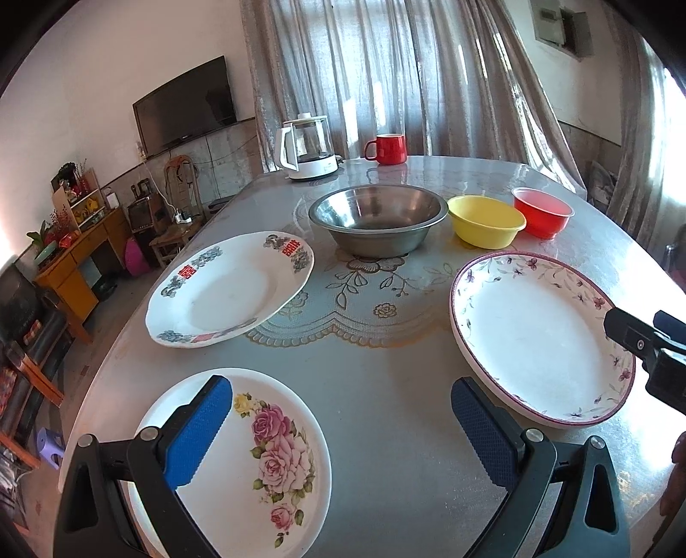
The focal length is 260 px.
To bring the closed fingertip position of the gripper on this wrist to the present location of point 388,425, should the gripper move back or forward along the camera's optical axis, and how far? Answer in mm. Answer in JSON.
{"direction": "forward", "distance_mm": 30}

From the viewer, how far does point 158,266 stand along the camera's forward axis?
2096 mm

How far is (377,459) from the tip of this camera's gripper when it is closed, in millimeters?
71

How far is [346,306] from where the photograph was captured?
10.00 inches

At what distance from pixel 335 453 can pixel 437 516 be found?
0.08 m

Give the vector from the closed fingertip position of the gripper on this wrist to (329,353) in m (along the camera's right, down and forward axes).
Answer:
(-0.008, 0.009, 0.083)

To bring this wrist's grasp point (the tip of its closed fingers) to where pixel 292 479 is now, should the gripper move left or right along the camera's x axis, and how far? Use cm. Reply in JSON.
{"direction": "left", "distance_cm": 2.9}

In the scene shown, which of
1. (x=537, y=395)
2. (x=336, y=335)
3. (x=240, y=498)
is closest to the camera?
(x=240, y=498)

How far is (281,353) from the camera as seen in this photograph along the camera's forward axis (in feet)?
0.72

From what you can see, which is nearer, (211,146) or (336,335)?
(336,335)

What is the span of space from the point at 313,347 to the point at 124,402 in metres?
0.21

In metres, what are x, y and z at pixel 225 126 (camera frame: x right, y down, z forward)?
(-0.876, -1.313, 1.545)

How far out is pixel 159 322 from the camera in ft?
0.73

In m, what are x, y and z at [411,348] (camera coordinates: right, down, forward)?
(0.058, 0.040, 0.206)

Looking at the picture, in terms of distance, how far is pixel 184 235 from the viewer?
169.0 cm

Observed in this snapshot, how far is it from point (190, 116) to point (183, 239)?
1013 millimetres

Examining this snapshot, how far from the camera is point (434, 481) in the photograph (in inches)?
4.93

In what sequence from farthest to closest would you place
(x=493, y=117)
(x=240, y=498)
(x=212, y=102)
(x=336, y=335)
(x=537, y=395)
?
(x=212, y=102) → (x=493, y=117) → (x=336, y=335) → (x=537, y=395) → (x=240, y=498)

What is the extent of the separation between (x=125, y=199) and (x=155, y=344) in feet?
8.99

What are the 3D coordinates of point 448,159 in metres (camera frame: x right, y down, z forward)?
(0.334, -0.430, 0.680)

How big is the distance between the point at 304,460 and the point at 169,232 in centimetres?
220.9

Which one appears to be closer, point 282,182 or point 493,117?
point 282,182

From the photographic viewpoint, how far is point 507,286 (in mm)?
235

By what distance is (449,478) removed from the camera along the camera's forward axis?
0.407 ft

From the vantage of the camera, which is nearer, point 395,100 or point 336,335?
point 336,335

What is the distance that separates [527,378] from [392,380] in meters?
0.11

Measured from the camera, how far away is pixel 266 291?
0.921 feet
